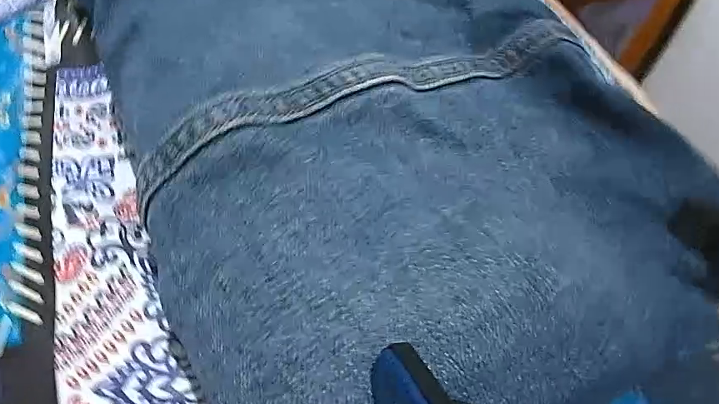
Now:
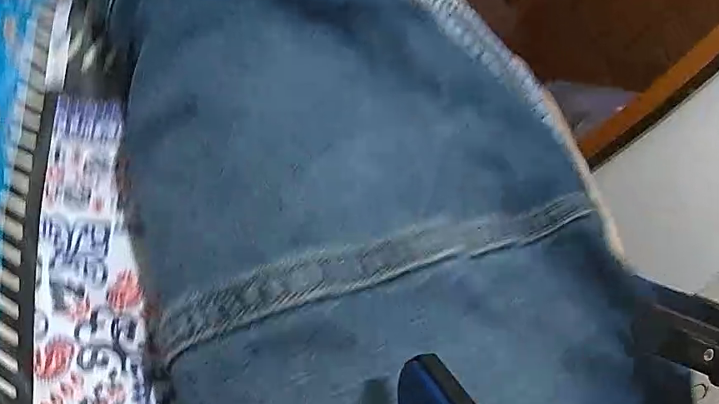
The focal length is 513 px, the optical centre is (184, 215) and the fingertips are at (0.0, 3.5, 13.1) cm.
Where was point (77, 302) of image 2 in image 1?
[87, 215]
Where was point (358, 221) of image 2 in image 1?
[286, 69]
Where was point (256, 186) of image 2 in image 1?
[189, 63]
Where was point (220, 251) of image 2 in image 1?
[161, 118]
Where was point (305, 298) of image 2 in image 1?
[226, 127]
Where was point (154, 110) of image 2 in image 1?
[112, 40]
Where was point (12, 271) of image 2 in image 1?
[33, 204]
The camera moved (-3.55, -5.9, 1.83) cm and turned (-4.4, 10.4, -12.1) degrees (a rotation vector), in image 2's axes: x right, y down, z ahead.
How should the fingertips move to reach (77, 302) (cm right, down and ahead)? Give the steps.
In image 1: (87, 215)
Lens distortion: small
Corrected for the turn = (87, 215) rotated by (4.4, -10.4, 12.1) degrees = (-7, 143)
Disparity in y = 143 - 302 = -159 px
Pixels from centre = 143 - 215 = -72 px
Depth = (focal length * move down - pixels from centre * move ahead) / disparity = (513 * (-5.9) - (-72) * 1.83) / (-159) = (-3026.7 - (-131.76)) / (-159) = -2894.94 / (-159) = 18.2 cm
Right of the camera: about -3.9 cm
Down from the camera: about 3.2 cm
From the fingertips = (right, down, depth) - fingertips = (-3.9, 3.2, 18.2) - (0.0, 3.5, 13.1) = (-3.9, -0.3, 5.1) cm
Between the fingers? no
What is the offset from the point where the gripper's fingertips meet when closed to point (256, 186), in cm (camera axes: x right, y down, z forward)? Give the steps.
In image 1: (189, 63)
Lens distortion: small
Corrected for the turn = (189, 63) rotated by (4.4, -10.4, 12.1) degrees = (132, 12)
Disparity in y = 12 - 186 = -174 px
Pixels from centre = 12 - 215 = -203 px
Depth = (focal length * move down - pixels from centre * move ahead) / disparity = (513 * (-5.9) - (-203) * 1.83) / (-174) = (-3026.7 - (-371.49)) / (-174) = -2655.21 / (-174) = 15.3 cm
Right of the camera = (x - centre x) * depth / focal length = (256 - 184) * 15.3 / 513 = 2.1 cm
Down from the camera = (y - centre y) * depth / focal length = (186 - 215) * 15.3 / 513 = -0.9 cm
From the fingertips = (right, down, depth) - fingertips = (2.1, -0.9, 15.3) - (0.0, 3.5, 13.1) = (2.1, -4.4, 2.2) cm
Between the fingers? no
